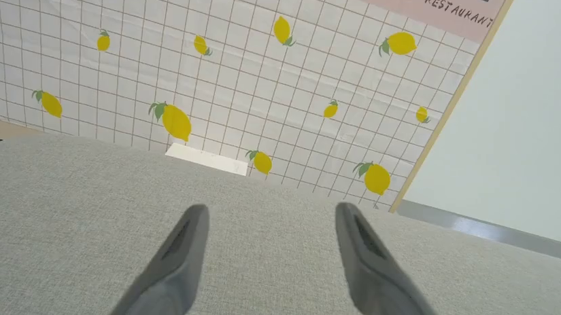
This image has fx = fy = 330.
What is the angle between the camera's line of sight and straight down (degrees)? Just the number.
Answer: 67
